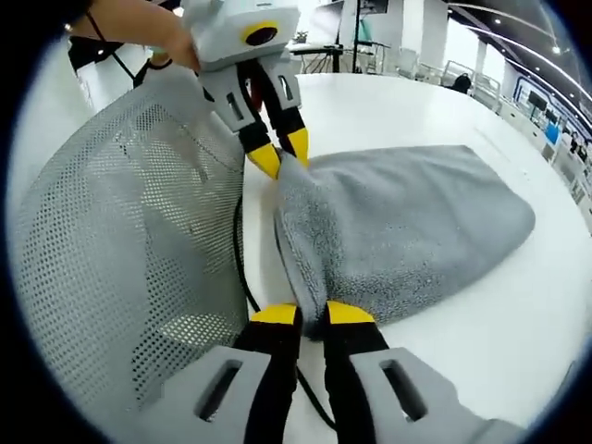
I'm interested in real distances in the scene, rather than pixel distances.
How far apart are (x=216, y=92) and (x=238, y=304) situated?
6.94 inches

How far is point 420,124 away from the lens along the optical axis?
323mm

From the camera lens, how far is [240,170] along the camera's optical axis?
0.245 meters

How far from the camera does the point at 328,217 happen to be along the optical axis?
6.00 inches

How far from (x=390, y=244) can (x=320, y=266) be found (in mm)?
62

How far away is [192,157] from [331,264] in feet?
0.591

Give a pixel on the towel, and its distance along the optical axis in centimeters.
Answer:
(407, 222), 16.0 centimeters

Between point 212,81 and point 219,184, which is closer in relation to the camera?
point 212,81

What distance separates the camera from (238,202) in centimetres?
21.1

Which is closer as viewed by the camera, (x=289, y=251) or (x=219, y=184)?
(x=289, y=251)

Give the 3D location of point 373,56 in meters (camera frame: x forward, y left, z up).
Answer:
(1.657, -0.792, 1.891)

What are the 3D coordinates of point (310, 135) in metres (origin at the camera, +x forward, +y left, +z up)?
(0.284, -0.006, 0.123)

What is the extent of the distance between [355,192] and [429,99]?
1.947ft

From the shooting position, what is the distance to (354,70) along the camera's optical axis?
154.4cm

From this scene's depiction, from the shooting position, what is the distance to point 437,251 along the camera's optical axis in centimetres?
13.8

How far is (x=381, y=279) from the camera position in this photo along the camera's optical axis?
0.419ft

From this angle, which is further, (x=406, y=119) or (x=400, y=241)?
(x=406, y=119)

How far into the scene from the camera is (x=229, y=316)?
0.127m
